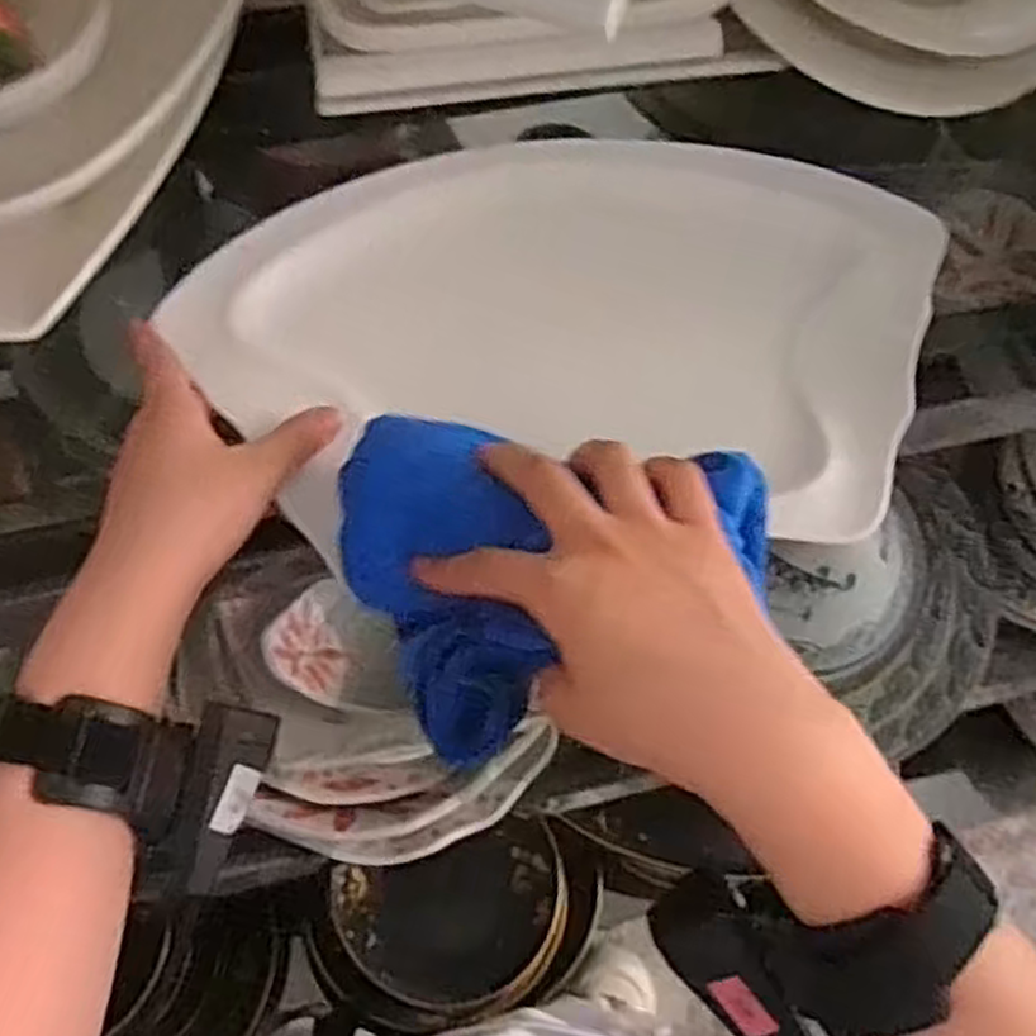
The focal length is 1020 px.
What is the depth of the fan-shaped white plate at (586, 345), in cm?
48.5
